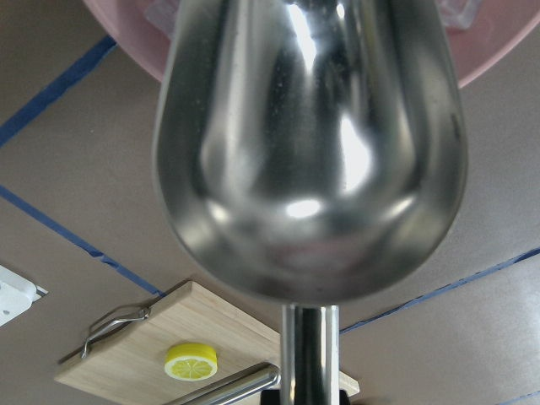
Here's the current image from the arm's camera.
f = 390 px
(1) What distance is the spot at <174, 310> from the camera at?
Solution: The depth is 39.8 cm.
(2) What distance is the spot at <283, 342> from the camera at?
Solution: The depth is 11.3 cm.
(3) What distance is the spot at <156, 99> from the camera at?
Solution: The depth is 26.7 cm.
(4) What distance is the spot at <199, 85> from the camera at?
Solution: The depth is 10.9 cm.
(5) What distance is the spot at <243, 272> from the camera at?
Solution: The depth is 11.1 cm.
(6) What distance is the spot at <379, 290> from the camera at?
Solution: The depth is 11.4 cm.
